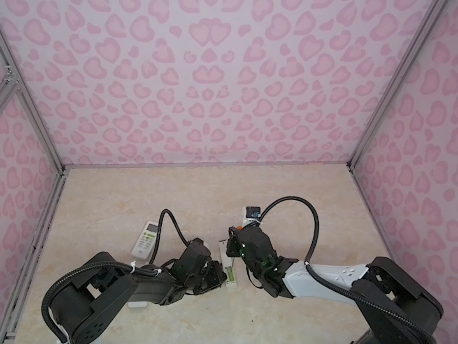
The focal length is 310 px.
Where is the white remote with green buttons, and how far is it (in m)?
(147, 237), 1.001 m
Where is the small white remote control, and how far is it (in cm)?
(143, 304), 88.2 cm
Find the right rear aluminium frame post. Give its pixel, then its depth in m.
(419, 38), 0.870 m
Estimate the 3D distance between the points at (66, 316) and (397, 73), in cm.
112.2
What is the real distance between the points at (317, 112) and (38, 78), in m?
0.944
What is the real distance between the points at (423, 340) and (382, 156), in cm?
81.4
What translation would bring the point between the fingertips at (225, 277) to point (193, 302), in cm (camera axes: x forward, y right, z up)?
-2.6, -9.5, -6.6
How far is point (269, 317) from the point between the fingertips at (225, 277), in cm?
16.1
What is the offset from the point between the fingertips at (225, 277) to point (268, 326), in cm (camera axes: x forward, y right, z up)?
-6.5, 11.0, -11.7
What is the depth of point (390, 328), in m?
0.462
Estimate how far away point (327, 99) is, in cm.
105.3
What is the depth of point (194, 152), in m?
1.228
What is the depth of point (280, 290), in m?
0.677
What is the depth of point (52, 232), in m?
1.043
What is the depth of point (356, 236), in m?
1.037
